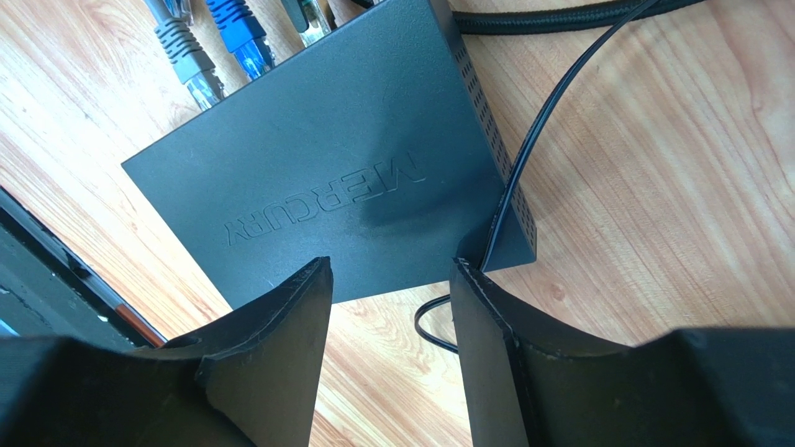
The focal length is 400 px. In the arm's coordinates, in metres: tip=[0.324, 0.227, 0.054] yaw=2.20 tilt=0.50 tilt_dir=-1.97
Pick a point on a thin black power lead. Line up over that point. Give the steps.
Thin black power lead: pixel (548, 107)
Where the gripper would land: (399, 252)
Error right in the image ≈ 0.049 m
Error up in the image ≈ 0.055 m
Image right, in the arm's axes = (cos(yaw), sin(yaw)) = (cos(2.20), sin(2.20)) = (-0.589, 0.808)
Image up, in the arm's axes = (-sin(yaw), cos(yaw)) = (-0.808, -0.589)
Move = error right × image right + error up × image up = 0.049 × (-0.589, 0.808) + 0.055 × (-0.808, -0.589) = (-0.073, 0.007) m
Target = tip + move = (0.324, 0.227) + (-0.073, 0.007) = (0.251, 0.234) m
Length of the move = √((-0.073)² + 0.007²) = 0.073 m
Lined up before moving (within 0.02 m)? 0.073 ≥ 0.02, so no
